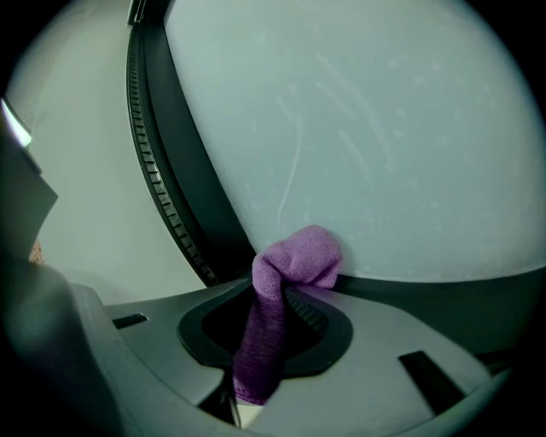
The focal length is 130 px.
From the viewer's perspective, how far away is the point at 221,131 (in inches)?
4.66

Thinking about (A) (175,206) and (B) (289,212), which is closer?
(B) (289,212)

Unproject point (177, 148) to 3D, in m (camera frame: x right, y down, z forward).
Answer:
(-0.137, -0.100, 0.148)

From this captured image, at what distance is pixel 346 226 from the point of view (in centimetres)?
7.9

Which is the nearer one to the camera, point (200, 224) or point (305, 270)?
point (305, 270)

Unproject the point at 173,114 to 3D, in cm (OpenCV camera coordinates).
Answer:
(-15.5, -16.0, 13.8)

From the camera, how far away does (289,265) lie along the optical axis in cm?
9.7

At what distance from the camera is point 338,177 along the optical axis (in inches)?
2.69

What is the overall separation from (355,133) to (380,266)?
87mm

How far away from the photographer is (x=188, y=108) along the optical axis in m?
0.146

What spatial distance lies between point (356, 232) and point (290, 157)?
6.6 centimetres

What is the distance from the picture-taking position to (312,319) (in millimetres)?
63

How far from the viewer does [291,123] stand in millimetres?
69

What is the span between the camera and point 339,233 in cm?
8.6

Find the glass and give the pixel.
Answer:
[367, 129]

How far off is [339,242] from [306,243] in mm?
28

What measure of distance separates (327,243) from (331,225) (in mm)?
18

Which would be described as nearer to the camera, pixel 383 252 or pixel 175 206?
pixel 383 252

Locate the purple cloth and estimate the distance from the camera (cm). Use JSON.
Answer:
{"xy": [270, 275], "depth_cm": 9.4}
